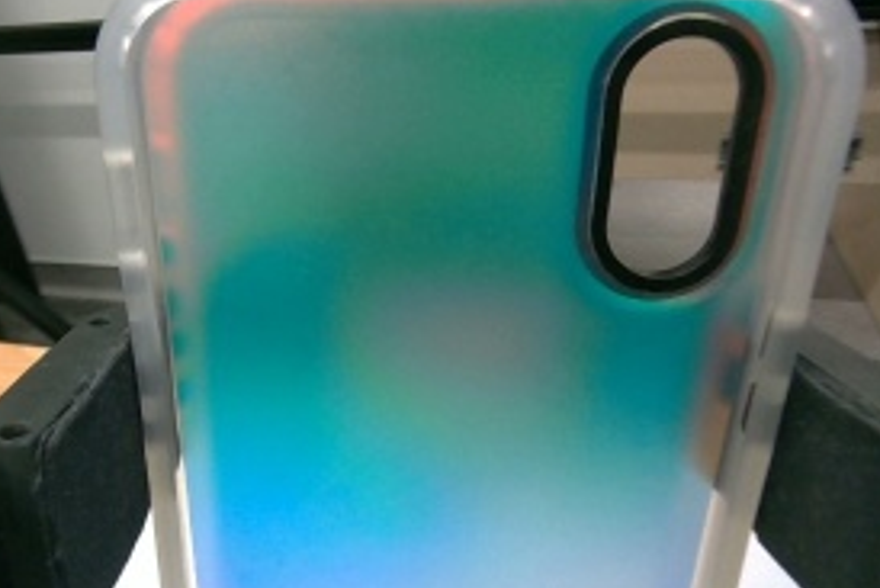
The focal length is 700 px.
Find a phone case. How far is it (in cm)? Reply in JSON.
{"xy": [444, 400], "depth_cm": 8.2}
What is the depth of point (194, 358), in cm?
8.1
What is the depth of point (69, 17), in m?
1.40
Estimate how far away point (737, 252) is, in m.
0.07
